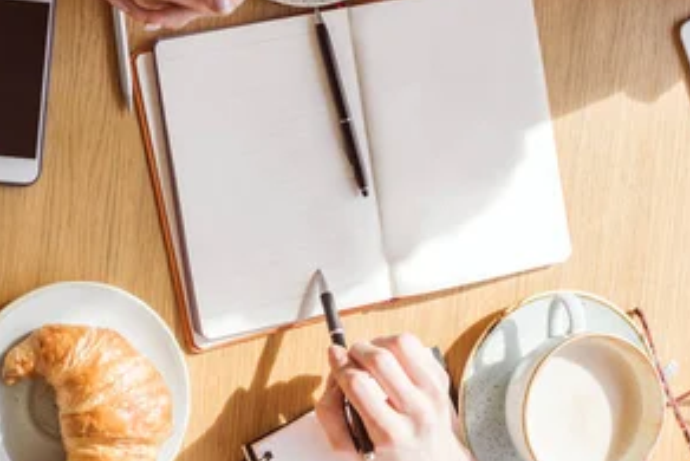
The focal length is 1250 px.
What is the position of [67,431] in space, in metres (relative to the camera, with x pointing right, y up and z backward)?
(-0.24, -0.17, -1.09)

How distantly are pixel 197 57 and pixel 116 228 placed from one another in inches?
6.8

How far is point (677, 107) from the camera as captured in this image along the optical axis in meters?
1.29

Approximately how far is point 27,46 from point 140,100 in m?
0.11

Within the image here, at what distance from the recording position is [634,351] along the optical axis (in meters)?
1.18

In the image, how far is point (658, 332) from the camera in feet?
4.29

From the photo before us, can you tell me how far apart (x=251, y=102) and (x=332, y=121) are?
0.26 feet

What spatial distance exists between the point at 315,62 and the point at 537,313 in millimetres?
329

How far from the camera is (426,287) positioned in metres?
1.22

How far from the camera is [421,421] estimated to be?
116 cm

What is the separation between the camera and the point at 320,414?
117 centimetres

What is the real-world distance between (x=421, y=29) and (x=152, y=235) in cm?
32

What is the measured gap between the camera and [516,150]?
1236mm

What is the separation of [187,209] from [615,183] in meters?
0.44

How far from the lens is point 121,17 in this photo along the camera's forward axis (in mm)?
1106

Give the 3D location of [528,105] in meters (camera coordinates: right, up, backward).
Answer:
(0.18, 0.12, -1.24)

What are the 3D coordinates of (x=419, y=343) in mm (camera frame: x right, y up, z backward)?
(68, -104, -1176)

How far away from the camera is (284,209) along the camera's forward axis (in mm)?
1170
